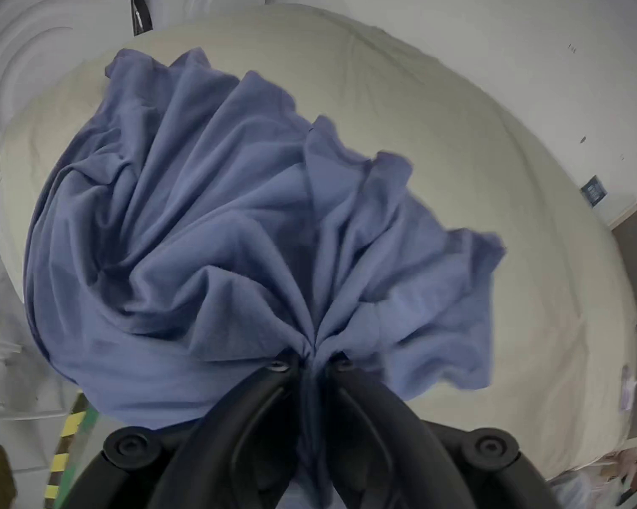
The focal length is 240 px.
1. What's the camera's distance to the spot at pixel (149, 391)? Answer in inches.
3.8
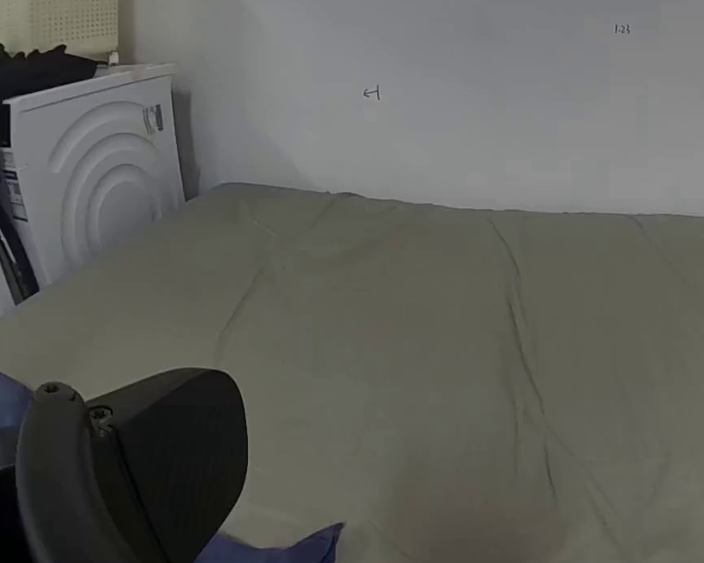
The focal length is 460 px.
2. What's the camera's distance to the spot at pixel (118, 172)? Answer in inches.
43.8
